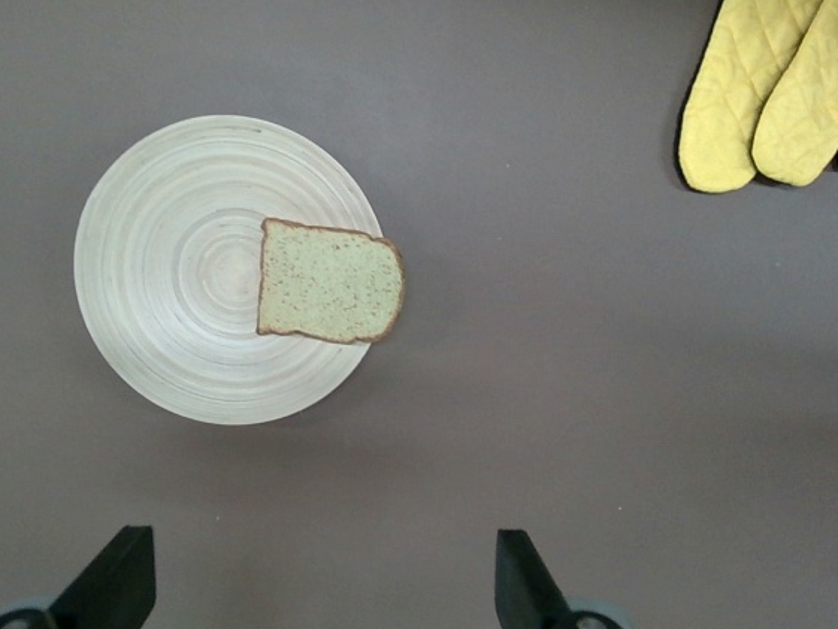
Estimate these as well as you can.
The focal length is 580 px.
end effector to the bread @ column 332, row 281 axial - 401 mm
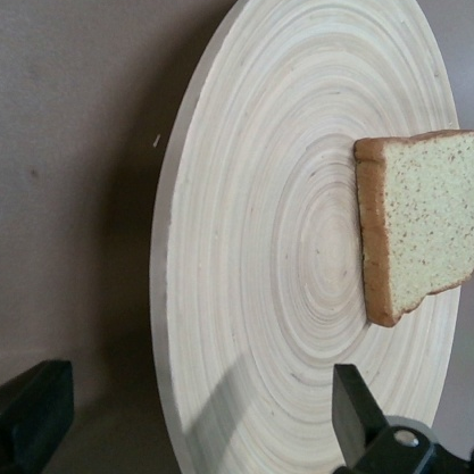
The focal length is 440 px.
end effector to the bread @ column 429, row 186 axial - 120 mm
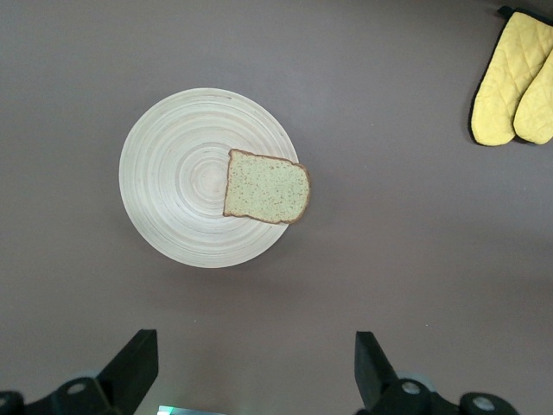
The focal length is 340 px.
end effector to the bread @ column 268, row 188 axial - 399 mm
